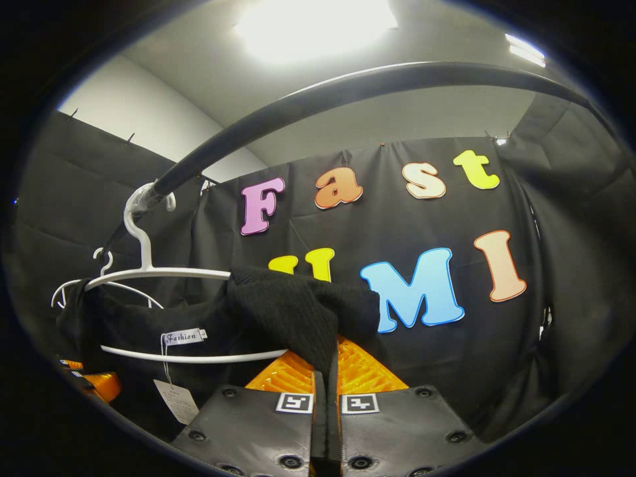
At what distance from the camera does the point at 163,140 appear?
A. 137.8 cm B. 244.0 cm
A
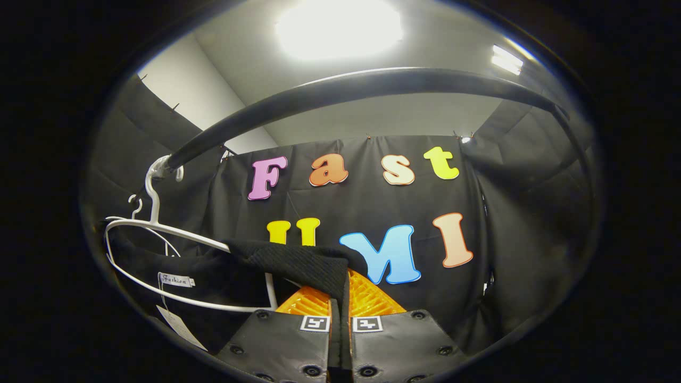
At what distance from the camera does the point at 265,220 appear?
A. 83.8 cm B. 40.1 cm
A
